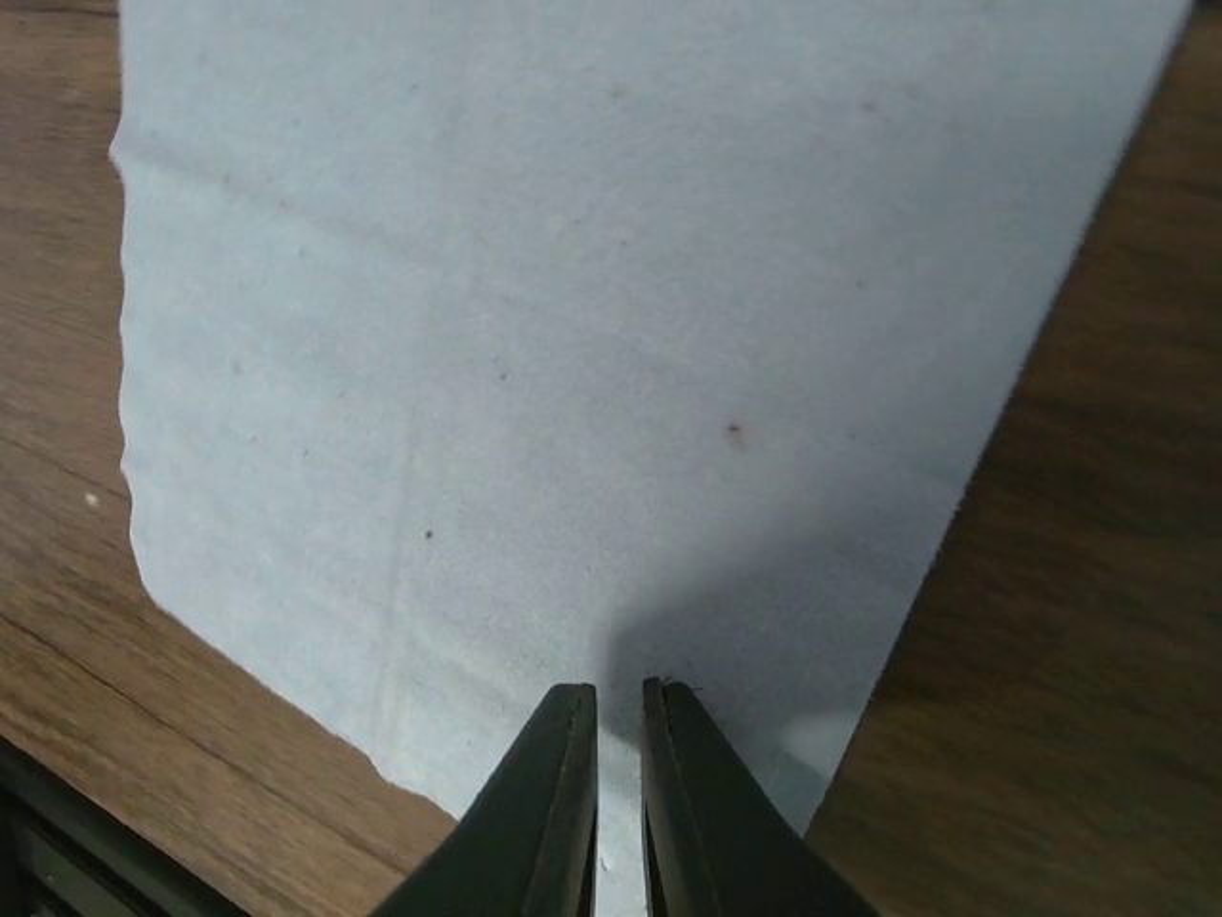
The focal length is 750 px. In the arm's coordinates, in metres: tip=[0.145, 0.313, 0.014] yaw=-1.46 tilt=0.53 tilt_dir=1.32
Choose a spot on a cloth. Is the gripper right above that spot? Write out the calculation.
Cloth: at (575, 342)
Where the gripper would land: (633, 712)
Gap right in the picture: about -0.009 m
Gap up in the picture: about 0.048 m
Picture right, in the arm's axes = (cos(yaw), sin(yaw)) = (cos(-1.46), sin(-1.46)) = (0.111, -0.994)
Picture up, in the arm's axes = (-sin(yaw), cos(yaw)) = (0.994, 0.111)
Move = gap right * picture right + gap up * picture up = -0.009 * (0.111, -0.994) + 0.048 * (0.994, 0.111) = (0.047, 0.014) m
Goal = tip + move = (0.145, 0.313) + (0.047, 0.014) = (0.192, 0.327) m
Length of the move = sqrt(0.047^2 + 0.014^2) = 0.049 m
Lined up (within 0.02 m)? 0.049 >= 0.02, so no
